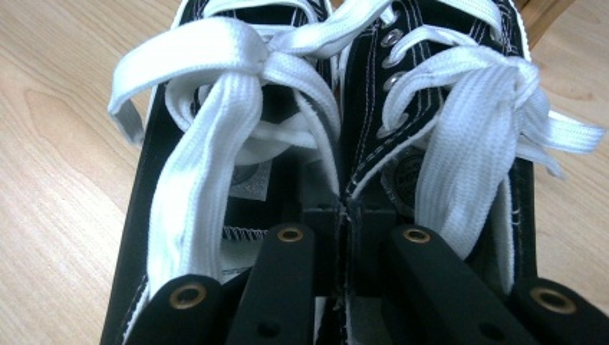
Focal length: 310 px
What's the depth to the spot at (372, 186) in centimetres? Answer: 9.2
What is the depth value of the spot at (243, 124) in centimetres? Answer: 8.4
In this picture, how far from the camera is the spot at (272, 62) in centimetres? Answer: 8.5
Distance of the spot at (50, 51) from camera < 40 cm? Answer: yes
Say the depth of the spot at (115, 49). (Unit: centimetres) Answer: 19.8
